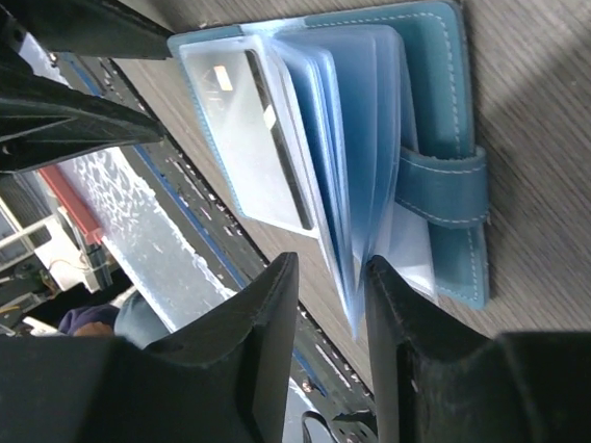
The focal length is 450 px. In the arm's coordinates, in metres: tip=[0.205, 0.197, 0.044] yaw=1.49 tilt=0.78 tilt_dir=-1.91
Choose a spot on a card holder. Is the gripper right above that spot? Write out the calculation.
Card holder: pixel (363, 161)
Where the gripper would land: (400, 208)
Error right in the picture ≈ 0.006 m, after correcting for the viewing angle (in raw pixels, the point is left of the landing spot)
Error up in the picture ≈ 0.039 m
Picture right, in the arm's axes = (cos(yaw), sin(yaw)) = (cos(1.49), sin(1.49)) = (0.081, 0.997)
Picture up, in the arm's axes = (-sin(yaw), cos(yaw)) = (-0.997, 0.081)
Move = error right × picture right + error up × picture up = 0.006 × (0.081, 0.997) + 0.039 × (-0.997, 0.081) = (-0.038, 0.009) m
New position = tip + move = (0.205, 0.197) + (-0.038, 0.009) = (0.167, 0.206) m
Length of the move = √((-0.038)² + 0.009²) = 0.039 m
Lined up (within 0.02 m)? 0.039 ≥ 0.02, so no
